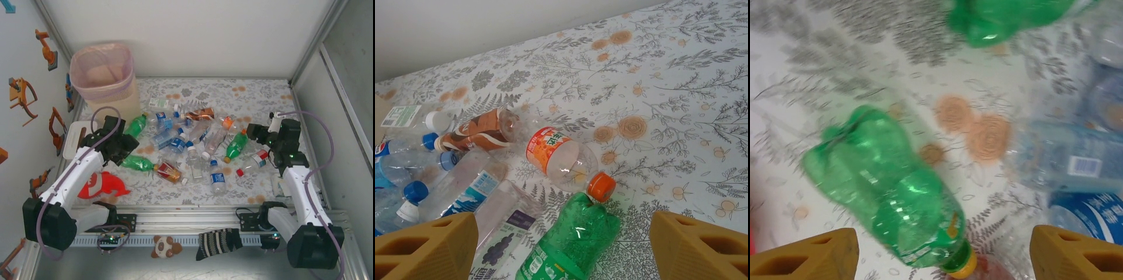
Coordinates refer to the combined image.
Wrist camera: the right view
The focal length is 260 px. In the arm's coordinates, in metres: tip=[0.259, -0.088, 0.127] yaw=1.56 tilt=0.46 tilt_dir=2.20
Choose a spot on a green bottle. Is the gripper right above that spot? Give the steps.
Green bottle: at (890, 196)
Going straight down, the gripper lands at: (904, 186)
Gap right in the picture ≈ -0.009 m
Gap up in the picture ≈ -0.004 m
Picture right, in the arm's axes = (cos(yaw), sin(yaw)) = (cos(1.56), sin(1.56)) = (0.011, 1.000)
Picture up, in the arm's axes = (-sin(yaw), cos(yaw)) = (-1.000, 0.011)
Move = gap right · picture right + gap up · picture up = -0.009 · (0.011, 1.000) + (-0.004) · (-1.000, 0.011) = (0.004, -0.009) m
Goal = tip + move = (0.259, -0.088) + (0.004, -0.009) = (0.263, -0.097) m
Distance to move = √(0.004² + (-0.009)²) = 0.010 m
Lined up (within 0.02 m)? 0.010 < 0.02, so yes
